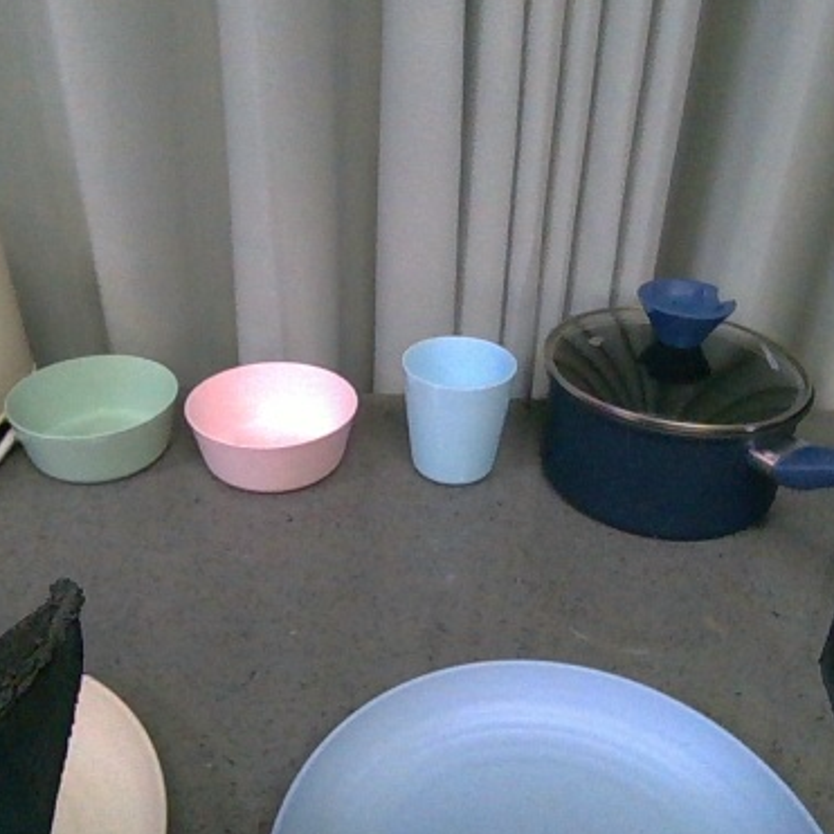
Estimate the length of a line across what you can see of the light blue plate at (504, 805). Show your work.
True span ≈ 21.0 cm
Opposite edges: (284, 807), (801, 807)
Apparent span = 801 − 284 = 517 px
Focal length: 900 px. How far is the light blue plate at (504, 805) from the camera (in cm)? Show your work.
Depth = focal length × true span ÷ apparent span = 900 × 21.0 ÷ 517 = 36.6 cm
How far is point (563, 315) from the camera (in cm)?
67.3
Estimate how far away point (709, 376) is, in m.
0.55
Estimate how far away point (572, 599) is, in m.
0.51
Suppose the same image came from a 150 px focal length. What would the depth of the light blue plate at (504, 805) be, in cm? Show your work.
Depth = focal length × true span ÷ apparent span = 150 × 21.0 ÷ 517 = 6.1 cm
